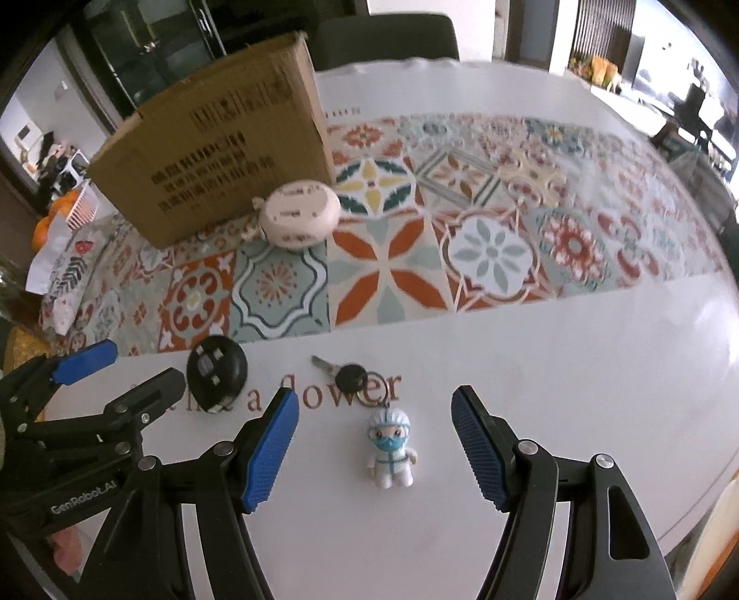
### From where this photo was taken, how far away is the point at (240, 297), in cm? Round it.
Approx. 23 centimetres

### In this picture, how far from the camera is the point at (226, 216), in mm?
Approx. 258 millimetres

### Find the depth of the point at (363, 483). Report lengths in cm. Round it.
Approx. 17 centimetres

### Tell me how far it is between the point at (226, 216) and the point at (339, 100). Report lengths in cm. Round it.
Approx. 28 centimetres

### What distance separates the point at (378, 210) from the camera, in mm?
Approx. 248 millimetres

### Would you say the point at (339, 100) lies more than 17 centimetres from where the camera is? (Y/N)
Y

